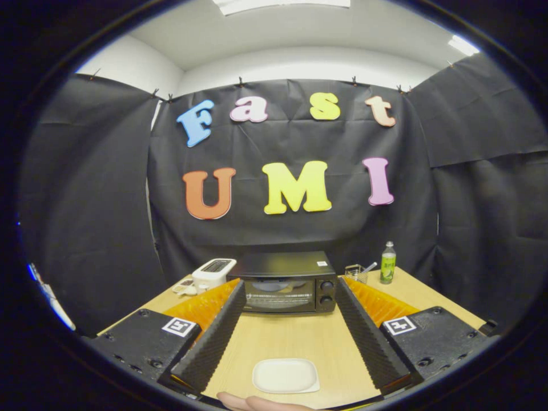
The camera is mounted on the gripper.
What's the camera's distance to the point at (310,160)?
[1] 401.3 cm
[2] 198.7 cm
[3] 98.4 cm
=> 3
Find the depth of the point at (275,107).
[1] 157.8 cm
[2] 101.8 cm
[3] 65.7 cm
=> 2
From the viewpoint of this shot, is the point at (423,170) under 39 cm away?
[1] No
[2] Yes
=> 1
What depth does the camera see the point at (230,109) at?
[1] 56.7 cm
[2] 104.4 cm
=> 2
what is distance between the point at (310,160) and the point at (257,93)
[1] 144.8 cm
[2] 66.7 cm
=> 2
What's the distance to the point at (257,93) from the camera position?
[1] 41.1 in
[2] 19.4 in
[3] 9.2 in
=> 1
